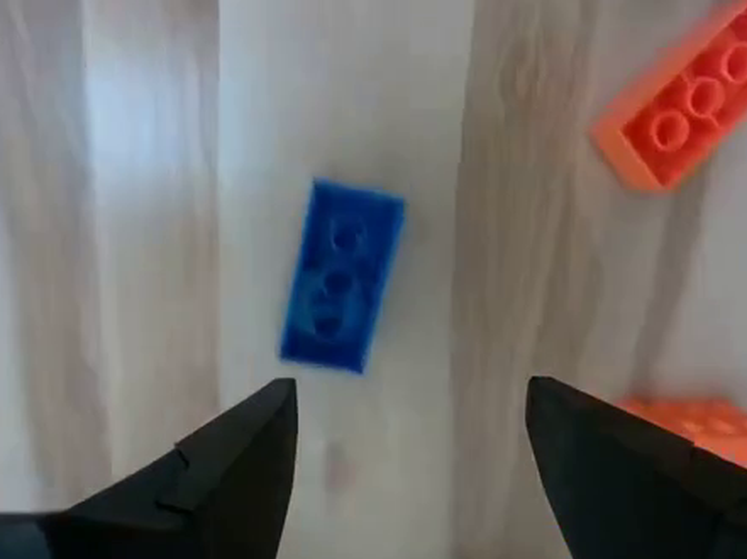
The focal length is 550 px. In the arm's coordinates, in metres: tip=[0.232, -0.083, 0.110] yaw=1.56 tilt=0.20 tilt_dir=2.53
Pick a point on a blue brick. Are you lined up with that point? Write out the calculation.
Blue brick: at (343, 275)
Spot straight below the gripper: (362, 320)
Offset right in the image ≈ -0.007 m
Offset up in the image ≈ 0.017 m
Image right, in the arm's axes = (cos(yaw), sin(yaw)) = (cos(1.56), sin(1.56)) = (0.011, 1.000)
Image up, in the arm's axes = (-sin(yaw), cos(yaw)) = (-1.000, 0.011)
Move = offset right · image right + offset up · image up = -0.007 · (0.011, 1.000) + 0.017 · (-1.000, 0.011) = (-0.017, -0.007) m
New position = tip + move = (0.232, -0.083) + (-0.017, -0.007) = (0.215, -0.090) m
Length of the move = √((-0.017)² + (-0.007)²) = 0.018 m
Lined up (within 0.02 m)? 0.018 < 0.02, so yes
